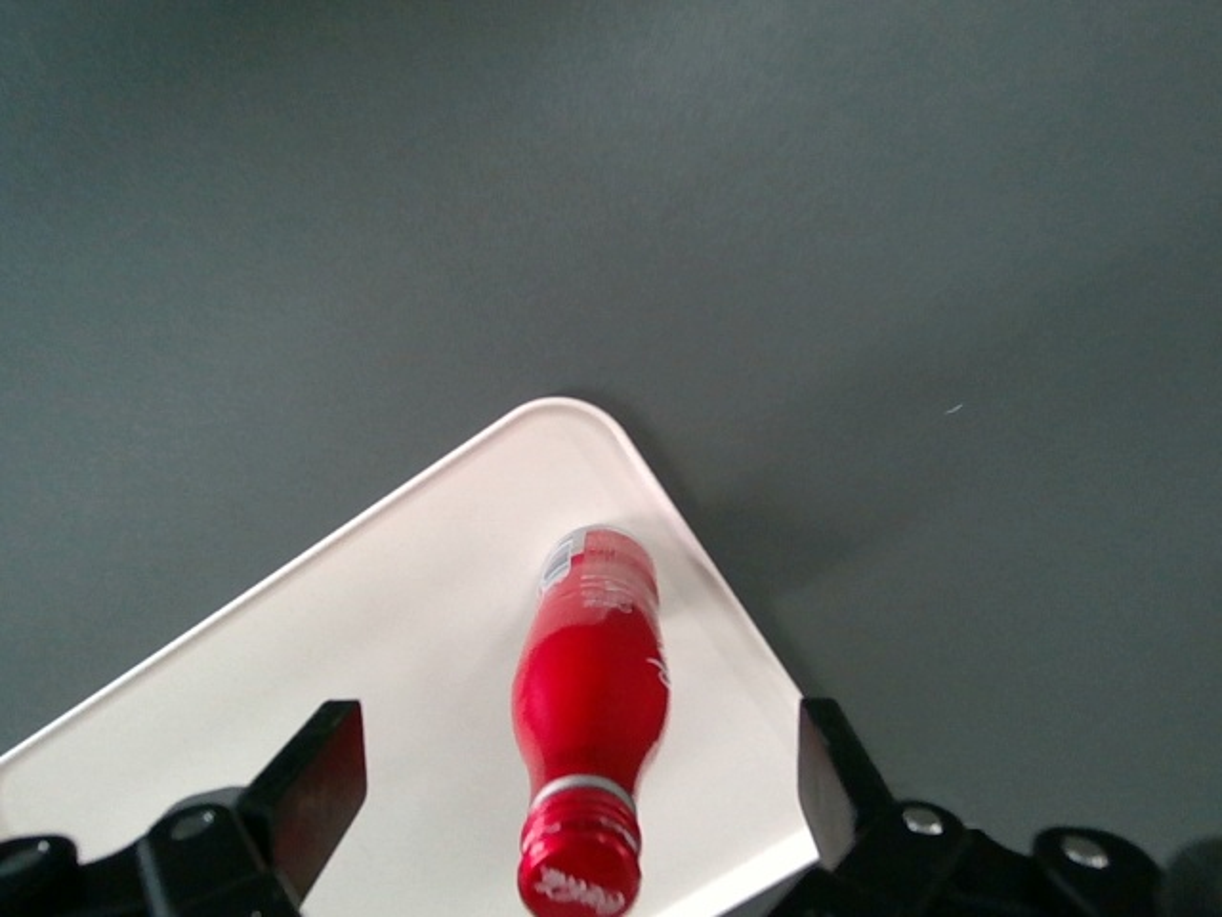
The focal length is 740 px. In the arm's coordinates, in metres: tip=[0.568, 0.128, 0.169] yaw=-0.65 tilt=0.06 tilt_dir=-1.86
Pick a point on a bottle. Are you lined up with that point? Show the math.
Bottle: at (592, 688)
Going straight down, the gripper lands at: (591, 504)
Gap right in the picture ≈ 0.003 m
Gap up in the picture ≈ -0.023 m
Picture right, in the arm's axes = (cos(yaw), sin(yaw)) = (cos(-0.65), sin(-0.65)) = (0.796, -0.605)
Picture up, in the arm's axes = (-sin(yaw), cos(yaw)) = (0.605, 0.796)
Move = gap right · picture right + gap up · picture up = 0.003 · (0.796, -0.605) + (-0.023) · (0.605, 0.796) = (-0.012, -0.020) m
Goal = tip + move = (0.568, 0.128) + (-0.012, -0.020) = (0.556, 0.108) m
Length of the move = √((-0.012)² + (-0.020)²) = 0.023 m
Lined up (within 0.02 m)? 0.023 ≥ 0.02, so no
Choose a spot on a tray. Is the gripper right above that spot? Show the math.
Tray: at (405, 612)
Going straight down, the gripper lands at: (591, 504)
Gap right in the picture ≈ -0.087 m
Gap up in the picture ≈ -0.050 m
Picture right, in the arm's axes = (cos(yaw), sin(yaw)) = (cos(-0.65), sin(-0.65)) = (0.796, -0.605)
Picture up, in the arm's axes = (-sin(yaw), cos(yaw)) = (0.605, 0.796)
Move = gap right · picture right + gap up · picture up = -0.087 · (0.796, -0.605) + (-0.050) · (0.605, 0.796) = (-0.100, 0.013) m
Goal = tip + move = (0.568, 0.128) + (-0.100, 0.013) = (0.468, 0.141) m
Length of the move = √((-0.100)² + 0.013²) = 0.101 m
Lined up (within 0.02 m)? 0.101 ≥ 0.02, so no
